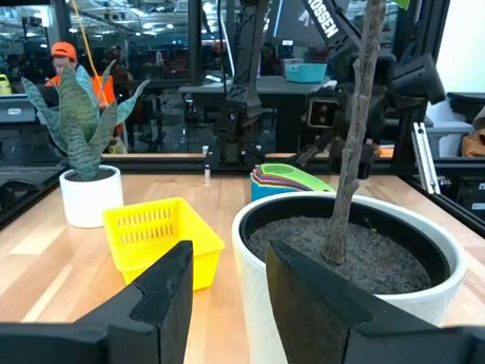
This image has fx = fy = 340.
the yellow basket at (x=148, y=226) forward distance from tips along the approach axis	33 cm
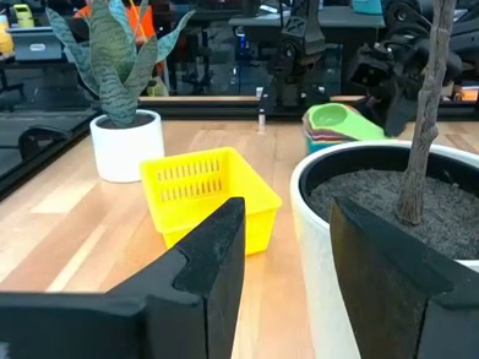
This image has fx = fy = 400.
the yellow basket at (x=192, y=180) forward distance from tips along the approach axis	33 cm
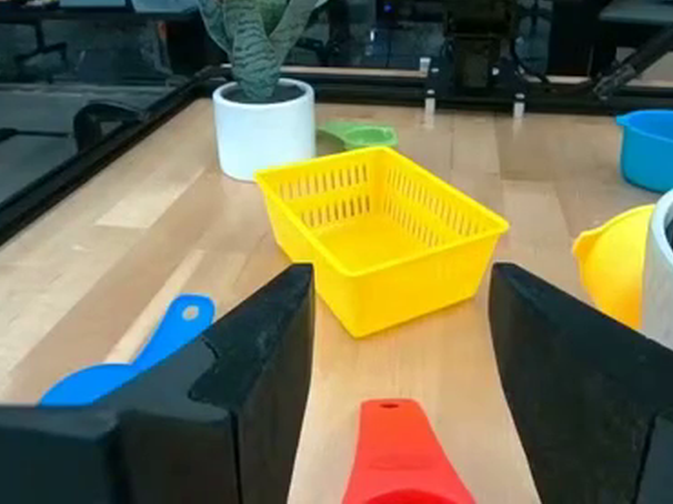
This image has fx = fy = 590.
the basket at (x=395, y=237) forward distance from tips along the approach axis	31 cm
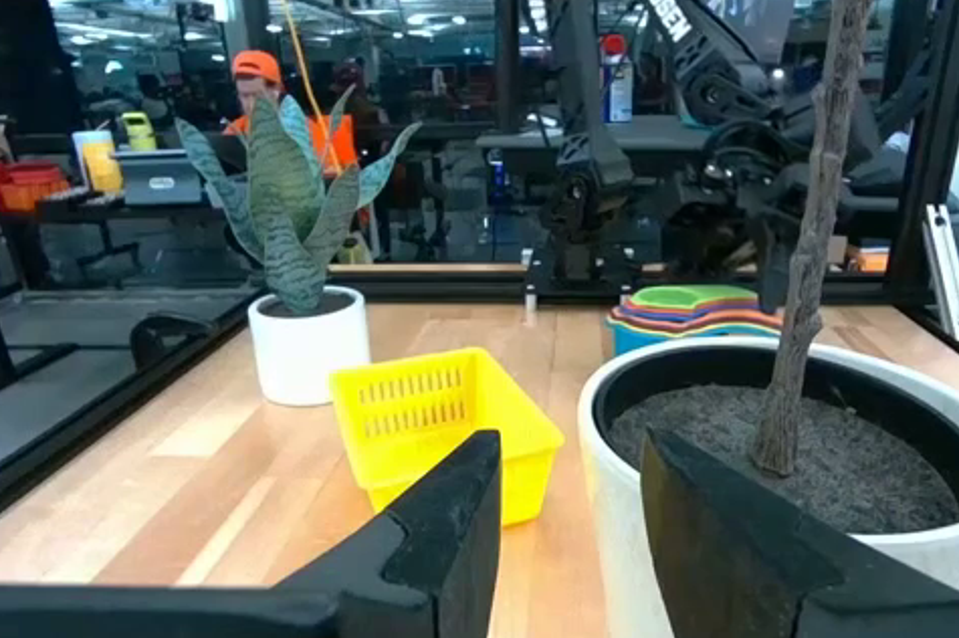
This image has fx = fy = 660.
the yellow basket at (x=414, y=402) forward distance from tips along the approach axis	33 cm
